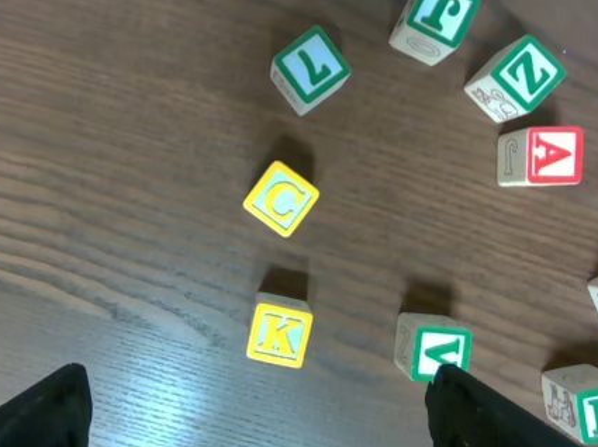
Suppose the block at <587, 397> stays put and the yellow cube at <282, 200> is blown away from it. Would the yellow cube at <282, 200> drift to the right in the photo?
no
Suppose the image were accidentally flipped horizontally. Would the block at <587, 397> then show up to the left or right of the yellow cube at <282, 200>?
left
